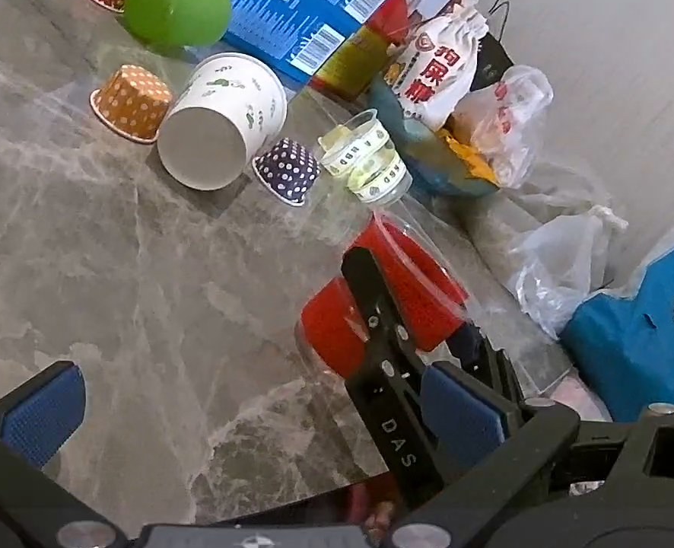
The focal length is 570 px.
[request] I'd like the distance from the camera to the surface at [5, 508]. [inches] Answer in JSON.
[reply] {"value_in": 2.3}
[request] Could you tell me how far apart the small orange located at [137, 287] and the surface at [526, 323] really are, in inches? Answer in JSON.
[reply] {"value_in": null}
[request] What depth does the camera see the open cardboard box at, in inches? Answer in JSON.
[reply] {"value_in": null}
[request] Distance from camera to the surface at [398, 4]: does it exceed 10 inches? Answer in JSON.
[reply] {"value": true}
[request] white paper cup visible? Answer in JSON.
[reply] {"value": true}
